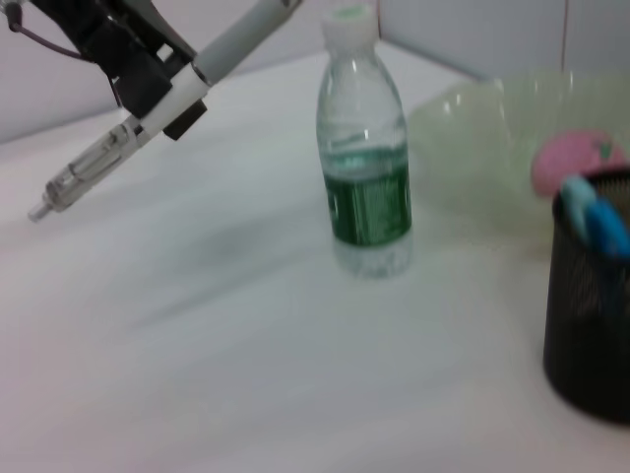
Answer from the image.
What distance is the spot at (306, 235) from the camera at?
496 millimeters
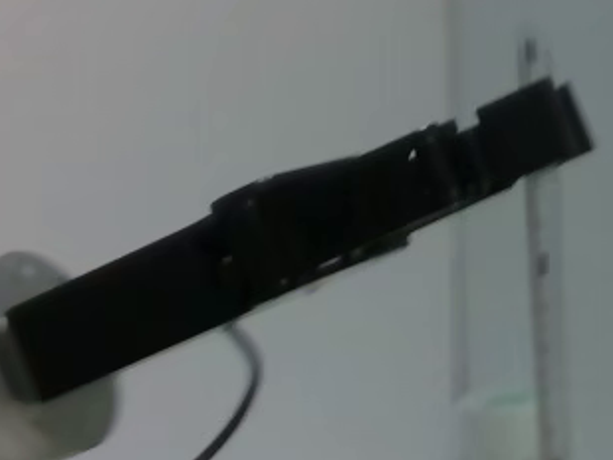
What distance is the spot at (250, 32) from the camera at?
863 millimeters
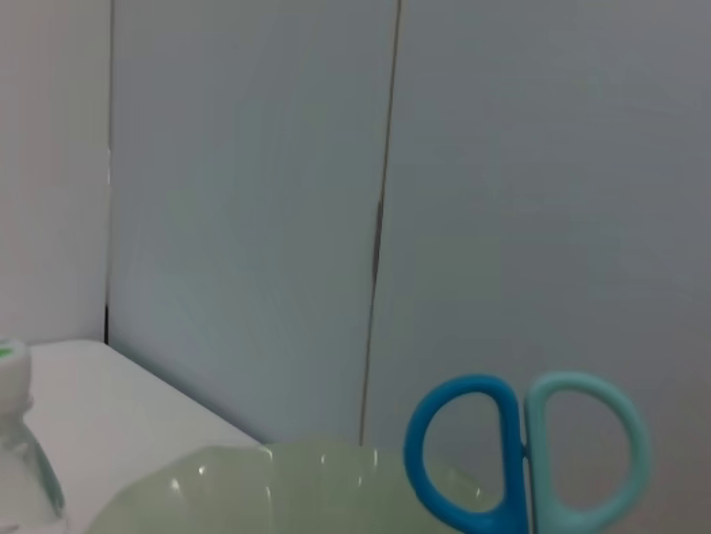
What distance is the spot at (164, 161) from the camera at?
701 millimeters
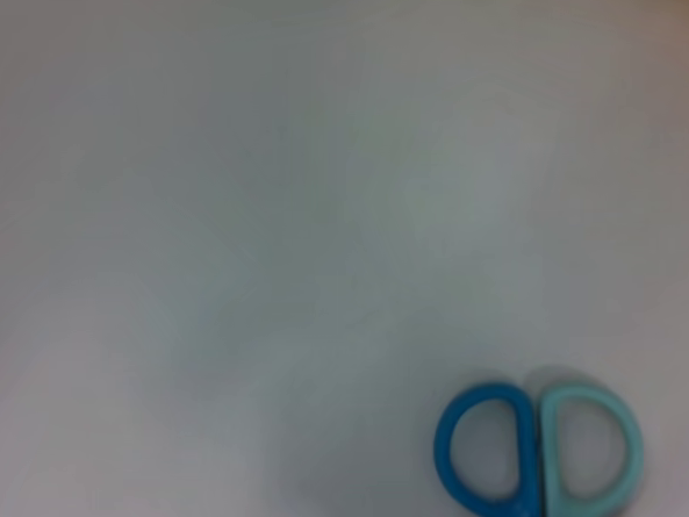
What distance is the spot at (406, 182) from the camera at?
200 millimeters
